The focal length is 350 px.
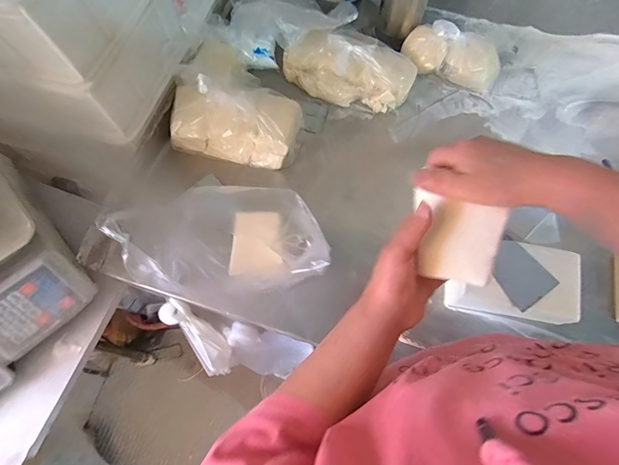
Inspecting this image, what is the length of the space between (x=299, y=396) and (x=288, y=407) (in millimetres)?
13

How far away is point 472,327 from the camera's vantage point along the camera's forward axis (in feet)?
1.772

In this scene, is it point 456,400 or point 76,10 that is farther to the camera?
point 76,10

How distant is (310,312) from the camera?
0.576 m

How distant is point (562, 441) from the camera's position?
0.567 ft

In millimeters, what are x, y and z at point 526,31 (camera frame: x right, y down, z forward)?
(501, -464, 838)

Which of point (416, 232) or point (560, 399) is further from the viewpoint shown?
point (416, 232)

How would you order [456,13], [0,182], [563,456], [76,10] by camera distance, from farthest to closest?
[456,13], [0,182], [76,10], [563,456]

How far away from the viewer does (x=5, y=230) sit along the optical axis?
0.503 metres

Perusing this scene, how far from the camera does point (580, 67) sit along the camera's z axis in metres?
0.799

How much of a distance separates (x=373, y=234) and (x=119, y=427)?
44.63 inches

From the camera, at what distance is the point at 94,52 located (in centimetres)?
46.9

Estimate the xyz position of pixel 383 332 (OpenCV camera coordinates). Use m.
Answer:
(0.068, 0.093, 0.327)

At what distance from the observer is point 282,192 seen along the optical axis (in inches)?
21.44

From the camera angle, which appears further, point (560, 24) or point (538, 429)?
point (560, 24)

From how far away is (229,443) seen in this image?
0.909 feet

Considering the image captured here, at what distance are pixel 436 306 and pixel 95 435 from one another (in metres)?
1.233

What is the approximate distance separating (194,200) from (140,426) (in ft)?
3.372

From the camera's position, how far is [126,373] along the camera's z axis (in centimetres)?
121.5

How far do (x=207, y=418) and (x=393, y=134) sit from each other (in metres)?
1.100

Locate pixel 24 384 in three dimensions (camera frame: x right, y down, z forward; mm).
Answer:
(-443, 237, 537)

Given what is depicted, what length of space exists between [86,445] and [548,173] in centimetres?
147.5

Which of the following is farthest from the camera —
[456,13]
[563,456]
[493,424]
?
[456,13]
